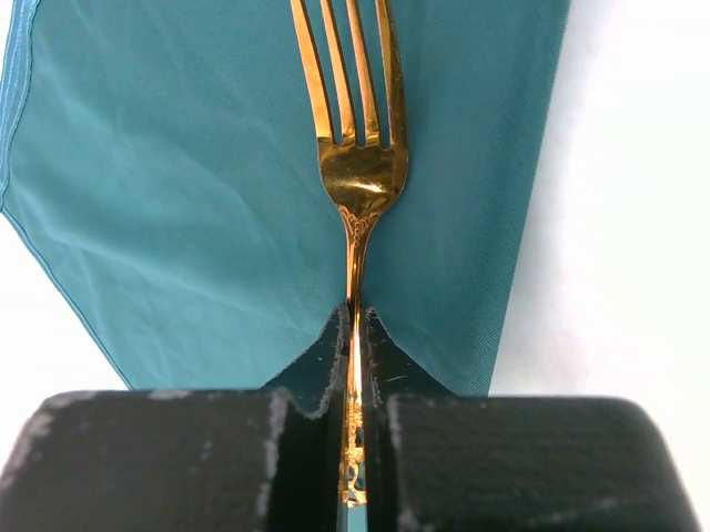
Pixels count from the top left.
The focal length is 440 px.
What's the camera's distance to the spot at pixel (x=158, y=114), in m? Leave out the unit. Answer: 0.174
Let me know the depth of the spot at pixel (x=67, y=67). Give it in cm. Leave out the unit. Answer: 19.6
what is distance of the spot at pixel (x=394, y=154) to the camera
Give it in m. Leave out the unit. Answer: 0.121
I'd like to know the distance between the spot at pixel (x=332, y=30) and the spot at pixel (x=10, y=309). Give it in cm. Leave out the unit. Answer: 40.4
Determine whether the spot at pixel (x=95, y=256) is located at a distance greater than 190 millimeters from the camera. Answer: yes
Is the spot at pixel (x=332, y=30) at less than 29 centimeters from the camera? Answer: yes
